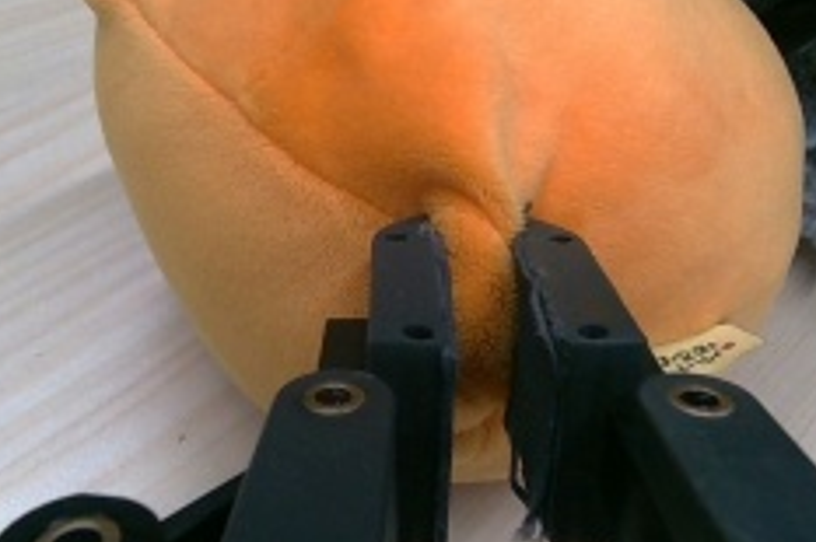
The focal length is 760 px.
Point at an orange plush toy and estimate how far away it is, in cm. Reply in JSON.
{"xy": [404, 43], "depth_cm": 9.5}
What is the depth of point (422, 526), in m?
0.08
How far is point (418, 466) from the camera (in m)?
0.08
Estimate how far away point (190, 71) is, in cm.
11.1
